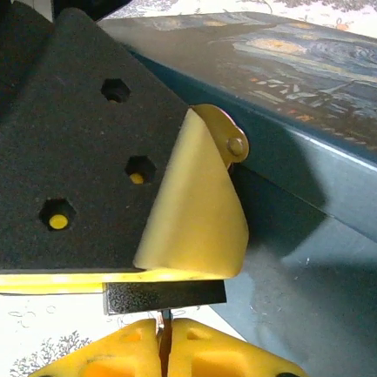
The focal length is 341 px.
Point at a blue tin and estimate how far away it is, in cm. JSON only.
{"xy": [332, 105], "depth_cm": 8.8}
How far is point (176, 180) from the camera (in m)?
0.067
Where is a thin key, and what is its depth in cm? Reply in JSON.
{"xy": [164, 316], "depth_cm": 8.8}
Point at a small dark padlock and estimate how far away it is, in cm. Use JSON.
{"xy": [167, 296], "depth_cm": 8.4}
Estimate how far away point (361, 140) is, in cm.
7.2
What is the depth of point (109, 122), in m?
0.066
